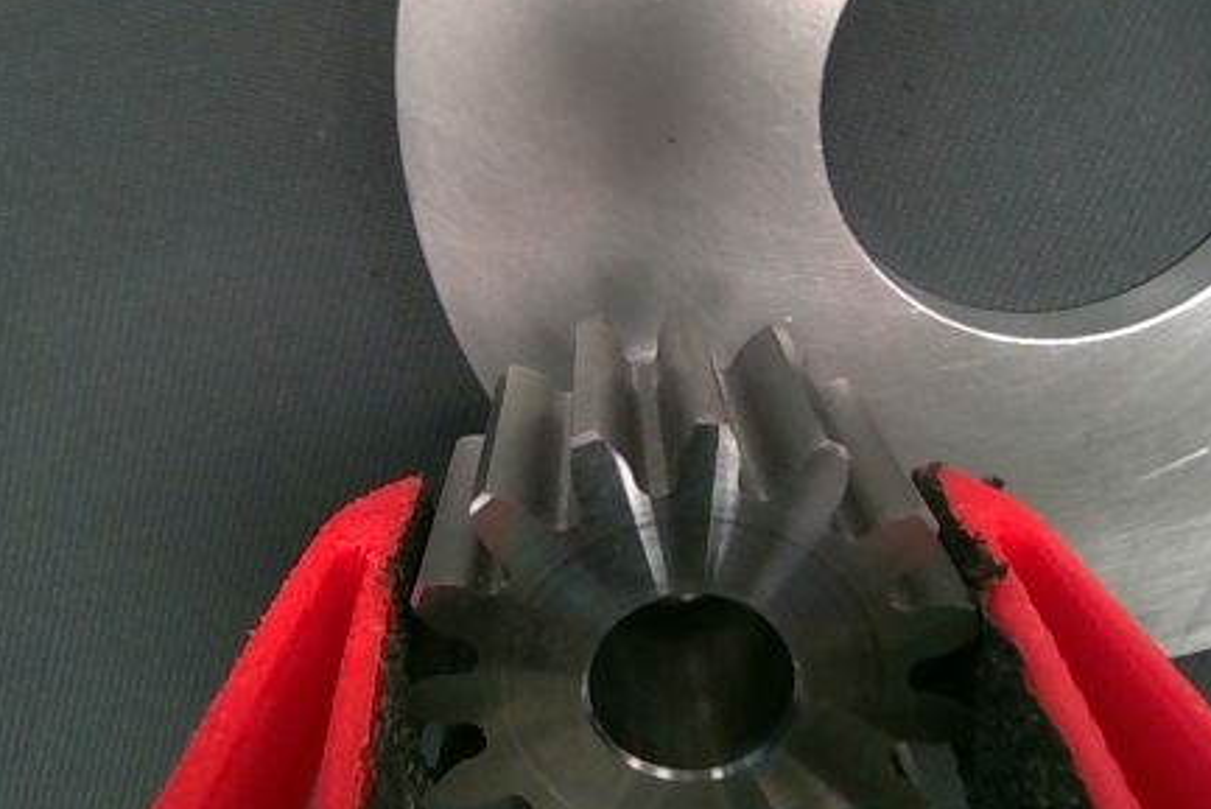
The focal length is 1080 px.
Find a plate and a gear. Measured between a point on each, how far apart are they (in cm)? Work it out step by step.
Plate: at (625, 65), depth ≈ 10.3 cm
Gear: at (683, 667), depth ≈ 8.1 cm
Difference in the image plane ≈ 4.9 cm
Depth difference = 10.3 - 8.1 = 2.2 cm
Straight-line distance = sqrt(difference in the image plane^2 + depth difference^2) = sqrt(4.9^2 + 2.2^2) = 5.4 cm
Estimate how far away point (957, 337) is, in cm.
11.1
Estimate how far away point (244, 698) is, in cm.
6.9
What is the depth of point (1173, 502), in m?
0.115
